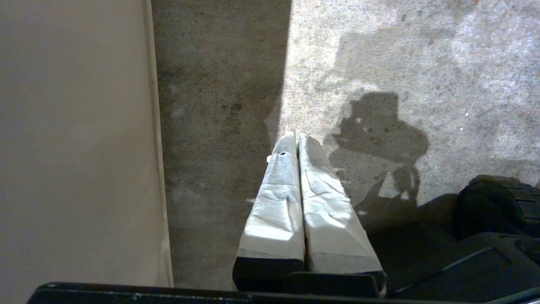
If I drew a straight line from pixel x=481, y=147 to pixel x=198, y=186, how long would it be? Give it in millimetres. The segment joining pixel x=481, y=147 and pixel x=198, y=186 has a length of 472 millimetres.
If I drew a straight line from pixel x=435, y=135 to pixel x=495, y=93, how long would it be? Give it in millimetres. The segment joining pixel x=435, y=135 and pixel x=495, y=93 has a length of 97 millimetres.
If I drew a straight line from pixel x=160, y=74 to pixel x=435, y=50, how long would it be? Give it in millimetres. The segment joining pixel x=160, y=74 and pixel x=435, y=50 has a length of 400 millimetres.
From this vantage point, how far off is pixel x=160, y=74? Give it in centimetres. Along the camera's viewing axis, pixel x=160, y=74 is 41.4 centimetres out.
